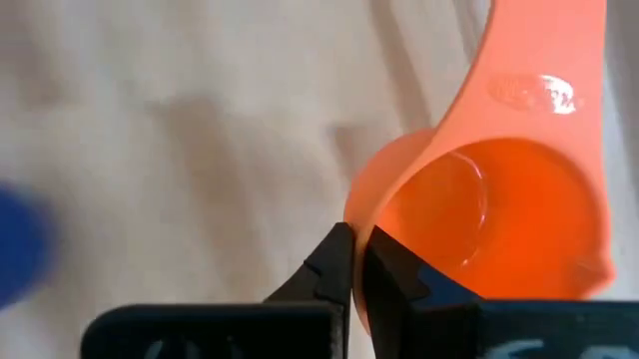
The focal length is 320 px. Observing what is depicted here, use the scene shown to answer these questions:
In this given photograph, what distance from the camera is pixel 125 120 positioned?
0.20 meters

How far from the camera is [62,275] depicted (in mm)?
217

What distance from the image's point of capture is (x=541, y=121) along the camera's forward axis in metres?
0.10

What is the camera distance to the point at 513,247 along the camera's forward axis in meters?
0.13

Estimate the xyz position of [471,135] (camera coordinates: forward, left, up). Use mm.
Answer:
(97, -44, 14)

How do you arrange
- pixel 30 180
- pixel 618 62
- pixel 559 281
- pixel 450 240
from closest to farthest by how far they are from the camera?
pixel 559 281, pixel 450 240, pixel 618 62, pixel 30 180

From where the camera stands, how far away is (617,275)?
0.20 metres

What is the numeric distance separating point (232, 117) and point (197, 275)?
106 mm

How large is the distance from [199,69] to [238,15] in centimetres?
4.0

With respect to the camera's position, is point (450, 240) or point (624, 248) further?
point (624, 248)

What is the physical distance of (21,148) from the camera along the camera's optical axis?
0.21 m

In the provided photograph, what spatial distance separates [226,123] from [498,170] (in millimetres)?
152

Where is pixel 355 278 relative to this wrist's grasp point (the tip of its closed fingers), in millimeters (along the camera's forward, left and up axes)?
(-19, 2, -9)

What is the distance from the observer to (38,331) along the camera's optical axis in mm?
222

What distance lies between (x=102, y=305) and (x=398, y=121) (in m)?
0.23

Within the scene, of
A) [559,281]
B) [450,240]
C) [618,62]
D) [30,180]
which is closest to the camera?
[559,281]

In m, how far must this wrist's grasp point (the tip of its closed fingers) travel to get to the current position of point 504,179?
0.07

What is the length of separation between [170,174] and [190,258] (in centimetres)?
5.7

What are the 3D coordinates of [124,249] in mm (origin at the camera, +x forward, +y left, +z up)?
(213, 132, -45)

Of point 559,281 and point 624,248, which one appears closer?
point 559,281

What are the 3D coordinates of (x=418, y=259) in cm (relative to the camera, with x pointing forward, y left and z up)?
(7.6, -2.2, -1.8)

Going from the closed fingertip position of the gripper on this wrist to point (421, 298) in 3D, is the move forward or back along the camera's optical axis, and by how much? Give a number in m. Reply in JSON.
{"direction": "back", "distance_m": 0.050}

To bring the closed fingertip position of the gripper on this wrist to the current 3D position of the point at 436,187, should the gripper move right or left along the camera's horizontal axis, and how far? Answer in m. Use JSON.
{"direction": "right", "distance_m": 0.037}

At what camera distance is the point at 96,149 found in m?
0.21

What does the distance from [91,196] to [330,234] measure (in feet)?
0.63

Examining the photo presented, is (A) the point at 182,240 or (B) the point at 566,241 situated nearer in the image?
(B) the point at 566,241

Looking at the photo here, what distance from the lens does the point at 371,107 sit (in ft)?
0.64
